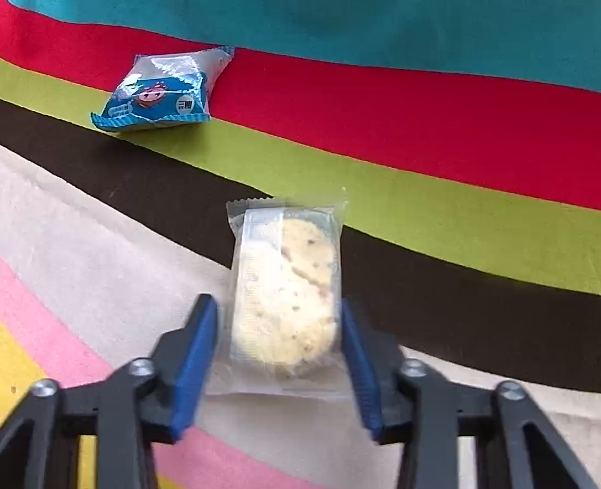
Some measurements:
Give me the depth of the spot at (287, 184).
16.9 cm
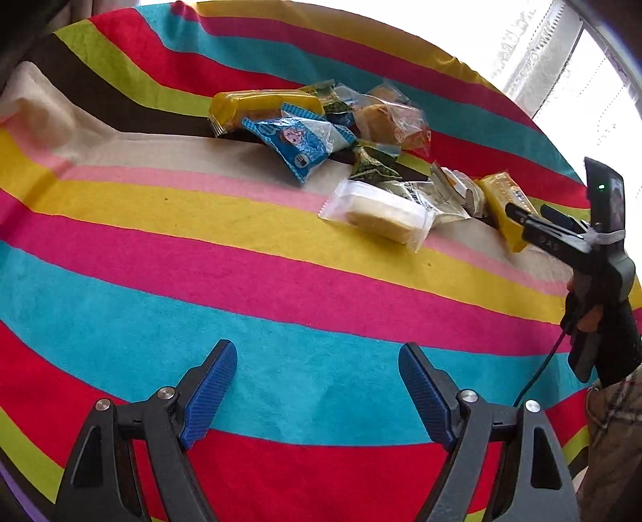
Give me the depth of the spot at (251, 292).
13.7 cm
